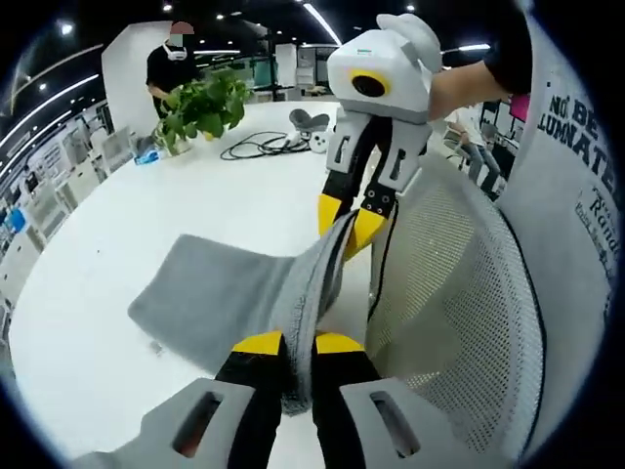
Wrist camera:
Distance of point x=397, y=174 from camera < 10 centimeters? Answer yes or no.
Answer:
no
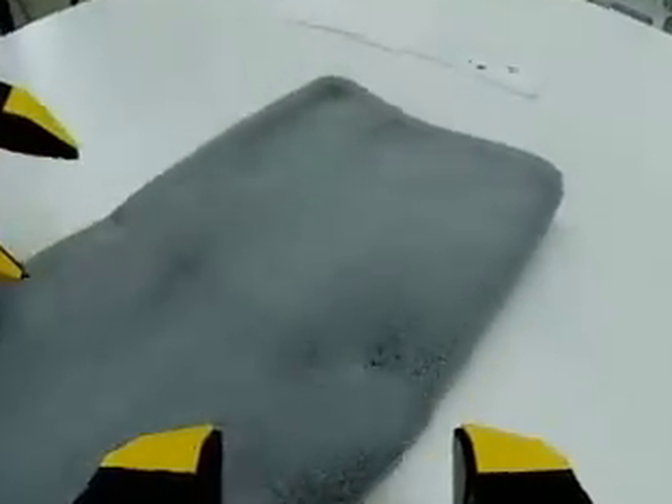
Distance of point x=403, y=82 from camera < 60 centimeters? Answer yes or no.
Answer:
yes
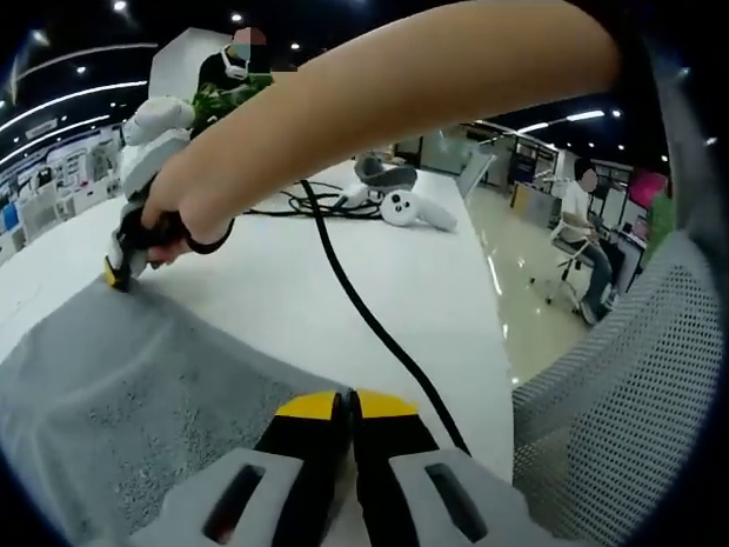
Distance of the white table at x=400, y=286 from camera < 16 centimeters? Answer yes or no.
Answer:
no
